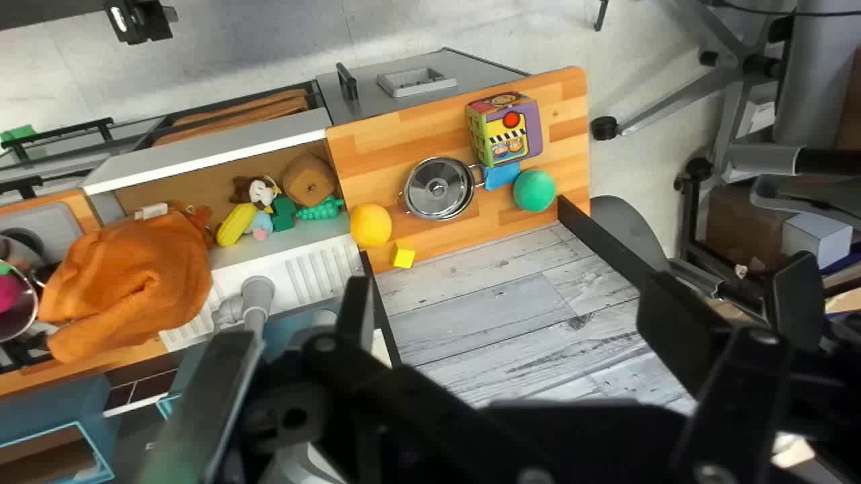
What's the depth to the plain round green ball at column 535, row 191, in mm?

741 millimetres from the camera.

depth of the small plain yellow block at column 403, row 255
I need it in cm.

77.1 centimetres from the camera.

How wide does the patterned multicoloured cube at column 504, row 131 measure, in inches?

My estimate is 3.9 inches.

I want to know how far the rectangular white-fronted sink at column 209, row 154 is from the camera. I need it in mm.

Depth: 682 millimetres.

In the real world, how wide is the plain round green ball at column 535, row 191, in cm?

6.5 centimetres or so.

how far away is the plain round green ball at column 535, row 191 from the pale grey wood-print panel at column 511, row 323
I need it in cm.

About 20.8 centimetres apart.

